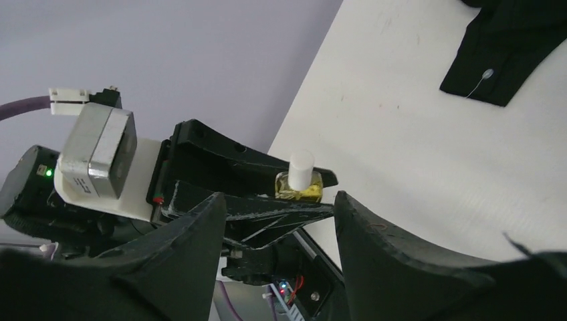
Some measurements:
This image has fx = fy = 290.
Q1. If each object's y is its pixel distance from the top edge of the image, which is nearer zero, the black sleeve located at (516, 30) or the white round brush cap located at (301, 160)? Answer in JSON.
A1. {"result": "the black sleeve"}

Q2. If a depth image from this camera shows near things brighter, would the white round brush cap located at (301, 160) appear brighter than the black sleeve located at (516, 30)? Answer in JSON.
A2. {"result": "yes"}

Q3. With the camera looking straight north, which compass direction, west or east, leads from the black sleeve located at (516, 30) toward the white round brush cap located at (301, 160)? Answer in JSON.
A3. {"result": "west"}

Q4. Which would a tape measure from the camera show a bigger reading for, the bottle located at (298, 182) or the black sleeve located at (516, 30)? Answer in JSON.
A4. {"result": "the black sleeve"}

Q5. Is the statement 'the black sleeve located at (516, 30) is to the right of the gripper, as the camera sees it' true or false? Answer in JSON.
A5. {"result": "true"}

